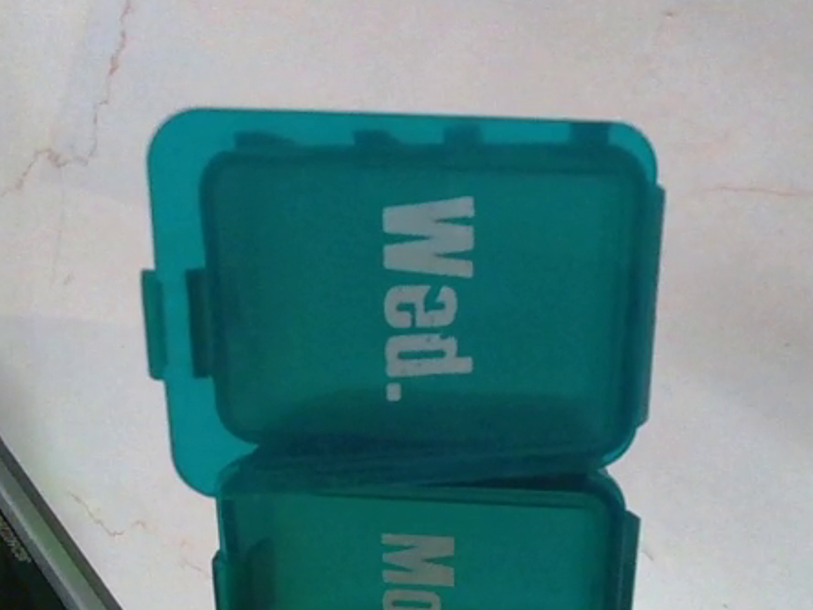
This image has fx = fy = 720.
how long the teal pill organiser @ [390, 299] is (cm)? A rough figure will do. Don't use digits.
four centimetres
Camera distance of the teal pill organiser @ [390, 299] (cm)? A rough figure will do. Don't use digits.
six centimetres
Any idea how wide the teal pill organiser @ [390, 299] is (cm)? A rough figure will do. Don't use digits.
three centimetres
